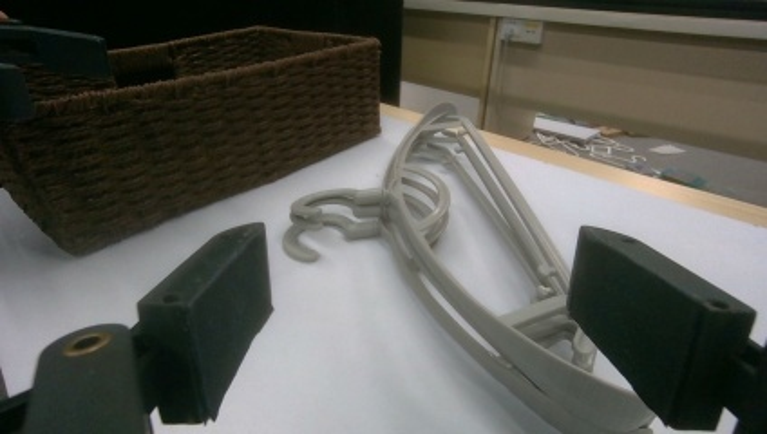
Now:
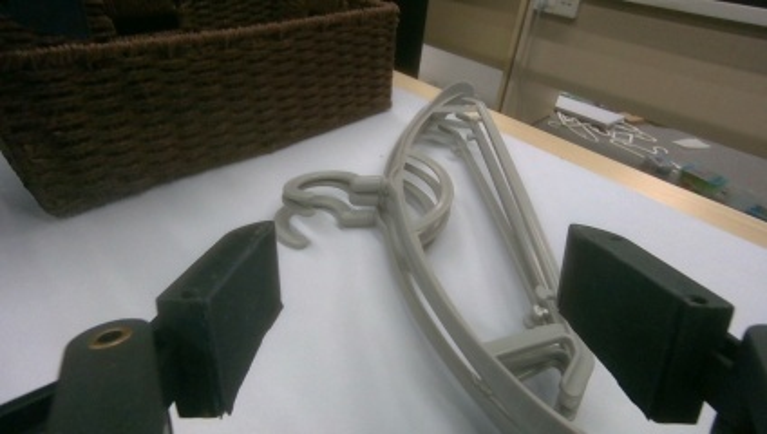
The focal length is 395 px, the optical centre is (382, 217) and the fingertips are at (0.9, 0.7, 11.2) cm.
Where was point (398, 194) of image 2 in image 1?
[400, 201]
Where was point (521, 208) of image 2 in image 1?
[516, 205]
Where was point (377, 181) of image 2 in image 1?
[377, 193]
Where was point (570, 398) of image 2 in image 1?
[583, 356]
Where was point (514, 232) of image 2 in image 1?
[512, 228]
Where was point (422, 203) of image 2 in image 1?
[421, 211]
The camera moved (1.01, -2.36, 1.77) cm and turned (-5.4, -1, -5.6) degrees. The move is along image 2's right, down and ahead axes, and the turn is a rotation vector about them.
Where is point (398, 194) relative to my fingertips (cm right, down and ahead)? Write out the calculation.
Same point in image 1: (400, 201)
Lens distortion: small
Corrected for the turn = (400, 201) rotated by (5.4, 1, 5.6) degrees = (410, 166)
Disparity in y = 166 - 194 = -28 px
Pixels from centre = 166 - 217 = -51 px
Depth = (focal length * move down - pixels from centre * move ahead) / disparity = (395 * (-2.36) - (-51) * 1.77) / (-28) = (-932.2 - (-90.27)) / (-28) = -841.93 / (-28) = 30.1 cm
Right of the camera = (x - centre x) * depth / focal length = (398 - 382) * 30.1 / 395 = 1.2 cm
Down from the camera = (y - centre y) * depth / focal length = (194 - 217) * 30.1 / 395 = -1.8 cm
Offset = (right, down, depth) - fingertips = (1.2, -1.8, 30.1) - (0.9, 0.7, 11.2) = (0.3, -2.5, 18.9) cm
Between the fingers? no
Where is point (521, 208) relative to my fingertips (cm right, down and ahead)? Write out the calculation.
Same point in image 1: (516, 205)
Lens distortion: small
Corrected for the turn = (516, 205) rotated by (5.4, 1, 5.6) degrees = (527, 181)
Disparity in y = 181 - 208 = -27 px
Pixels from centre = 181 - 217 = -36 px
Depth = (focal length * move down - pixels from centre * move ahead) / disparity = (395 * (-2.36) - (-36) * 1.77) / (-27) = (-932.2 - (-63.72)) / (-27) = -868.48 / (-27) = 32.2 cm
Right of the camera = (x - centre x) * depth / focal length = (521 - 382) * 32.2 / 395 = 11.3 cm
Down from the camera = (y - centre y) * depth / focal length = (208 - 217) * 32.2 / 395 = -0.7 cm
Offset = (right, down, depth) - fingertips = (11.3, -0.7, 32.2) - (0.9, 0.7, 11.2) = (10.4, -1.4, 21.0) cm
Between the fingers? no
